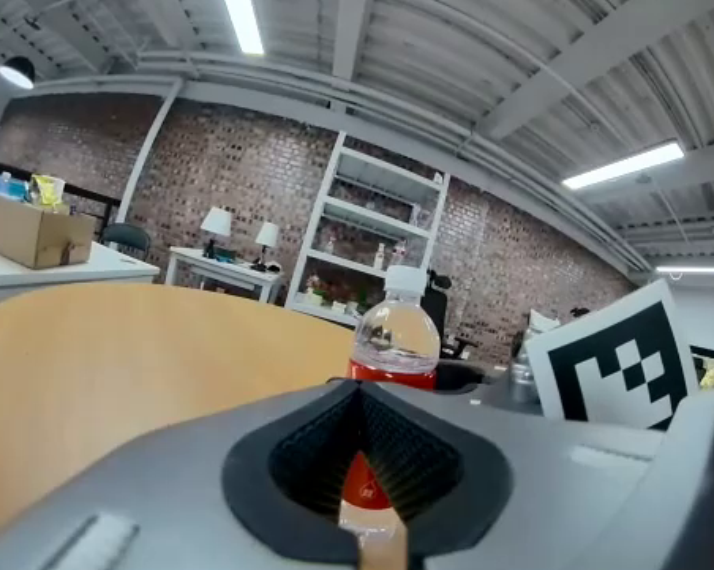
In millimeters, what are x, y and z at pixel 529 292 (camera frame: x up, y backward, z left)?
(-138, -2757, -2281)

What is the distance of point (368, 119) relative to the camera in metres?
2.29

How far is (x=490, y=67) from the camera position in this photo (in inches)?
54.64

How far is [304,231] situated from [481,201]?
2.09 meters

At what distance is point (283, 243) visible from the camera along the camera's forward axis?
2291 mm

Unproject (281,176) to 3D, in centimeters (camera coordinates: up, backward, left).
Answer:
(111.3, -222.8, 77.3)

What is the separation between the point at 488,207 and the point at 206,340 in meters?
3.05

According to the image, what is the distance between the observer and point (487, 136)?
78.79 inches

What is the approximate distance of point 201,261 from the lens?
1.47m

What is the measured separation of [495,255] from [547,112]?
1.66m

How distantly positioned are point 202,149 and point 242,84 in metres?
0.90

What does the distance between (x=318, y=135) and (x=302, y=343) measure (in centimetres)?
239.5

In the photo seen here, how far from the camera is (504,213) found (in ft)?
8.58

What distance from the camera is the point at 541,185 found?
2.29m

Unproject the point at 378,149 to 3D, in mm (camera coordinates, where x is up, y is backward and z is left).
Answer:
(1479, -2346, -236)

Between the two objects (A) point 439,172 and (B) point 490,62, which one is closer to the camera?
(B) point 490,62

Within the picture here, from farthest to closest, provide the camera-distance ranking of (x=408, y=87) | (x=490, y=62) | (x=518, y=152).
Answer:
(x=518, y=152) > (x=408, y=87) > (x=490, y=62)

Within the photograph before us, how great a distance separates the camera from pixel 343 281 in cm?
240.7

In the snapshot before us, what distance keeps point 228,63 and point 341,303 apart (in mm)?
2690

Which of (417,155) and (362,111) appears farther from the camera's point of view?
(417,155)

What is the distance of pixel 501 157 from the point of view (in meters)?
2.15

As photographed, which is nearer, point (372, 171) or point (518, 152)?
point (372, 171)

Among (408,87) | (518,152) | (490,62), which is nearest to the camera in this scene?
(490,62)
